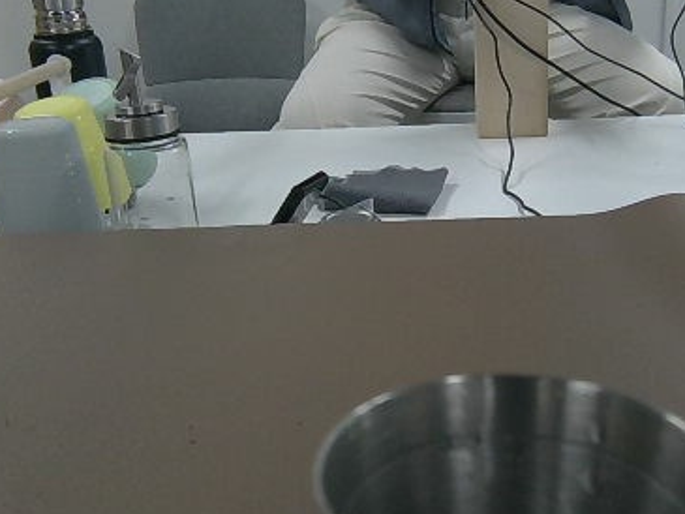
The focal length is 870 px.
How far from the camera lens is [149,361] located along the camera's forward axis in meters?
0.415

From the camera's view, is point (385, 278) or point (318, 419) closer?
point (318, 419)

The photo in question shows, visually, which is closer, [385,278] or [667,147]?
[385,278]

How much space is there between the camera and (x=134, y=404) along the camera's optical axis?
0.381m

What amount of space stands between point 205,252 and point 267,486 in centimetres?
24.1

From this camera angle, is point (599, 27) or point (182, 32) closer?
point (599, 27)

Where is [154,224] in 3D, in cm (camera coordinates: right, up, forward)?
(-13.2, 2.4, 63.2)

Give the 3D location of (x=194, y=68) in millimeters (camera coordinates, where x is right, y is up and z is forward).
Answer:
(-382, 490, 2297)

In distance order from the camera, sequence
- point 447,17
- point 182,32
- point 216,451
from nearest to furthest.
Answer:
point 216,451 → point 447,17 → point 182,32

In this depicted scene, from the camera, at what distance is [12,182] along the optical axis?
627 millimetres

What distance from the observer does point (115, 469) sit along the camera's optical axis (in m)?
0.337

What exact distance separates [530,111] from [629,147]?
0.463 ft

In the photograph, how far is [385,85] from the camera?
1361mm

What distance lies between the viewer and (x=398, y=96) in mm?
1380

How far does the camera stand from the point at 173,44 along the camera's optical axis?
227.9 centimetres

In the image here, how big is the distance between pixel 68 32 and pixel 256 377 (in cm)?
61.8

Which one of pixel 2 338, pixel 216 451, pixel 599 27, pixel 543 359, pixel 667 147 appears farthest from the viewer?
pixel 599 27

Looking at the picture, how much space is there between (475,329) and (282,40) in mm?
1942

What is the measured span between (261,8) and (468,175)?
1392 millimetres

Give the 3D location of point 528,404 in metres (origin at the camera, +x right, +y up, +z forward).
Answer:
(0.054, -0.043, 0.251)

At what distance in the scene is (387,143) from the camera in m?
1.152

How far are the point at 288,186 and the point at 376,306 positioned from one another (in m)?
0.572

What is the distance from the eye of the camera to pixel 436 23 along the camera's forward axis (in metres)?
1.464
